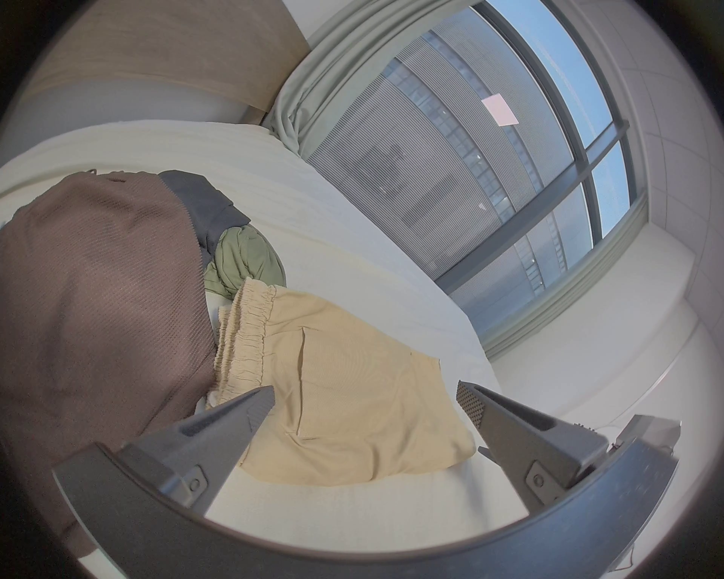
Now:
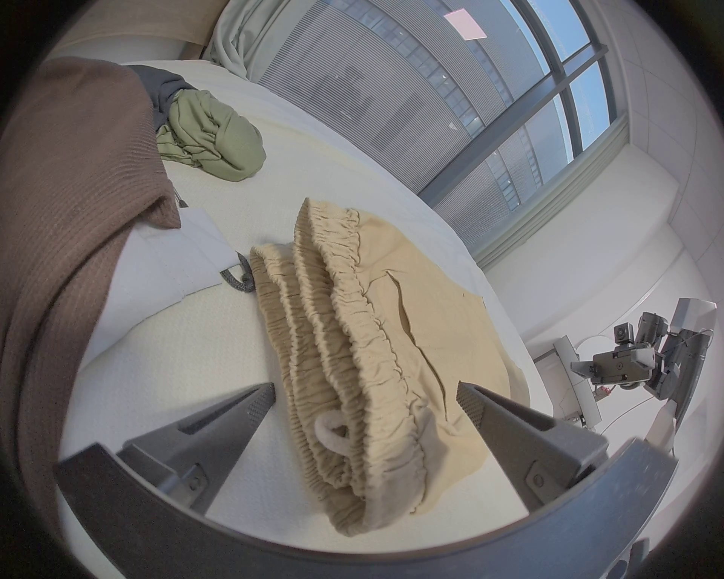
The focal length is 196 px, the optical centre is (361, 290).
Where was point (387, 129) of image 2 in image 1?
[422, 209]
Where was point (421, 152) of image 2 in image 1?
[451, 233]
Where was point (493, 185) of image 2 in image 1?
[518, 269]
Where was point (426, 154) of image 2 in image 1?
[455, 236]
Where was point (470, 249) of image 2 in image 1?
[490, 329]
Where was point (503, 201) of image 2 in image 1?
[528, 284]
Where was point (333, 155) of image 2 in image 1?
[359, 256]
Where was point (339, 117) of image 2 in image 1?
[379, 195]
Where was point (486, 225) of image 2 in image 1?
[508, 307]
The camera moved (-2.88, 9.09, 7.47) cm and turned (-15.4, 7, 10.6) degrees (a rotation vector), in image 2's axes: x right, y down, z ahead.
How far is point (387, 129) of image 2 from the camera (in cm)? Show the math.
In image 1: (422, 209)
Lens distortion: too large to triangulate
Depth ≈ 96.7 cm
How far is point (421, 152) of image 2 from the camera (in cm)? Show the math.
In image 1: (451, 233)
Lens distortion: too large to triangulate
Depth ≈ 111.8 cm
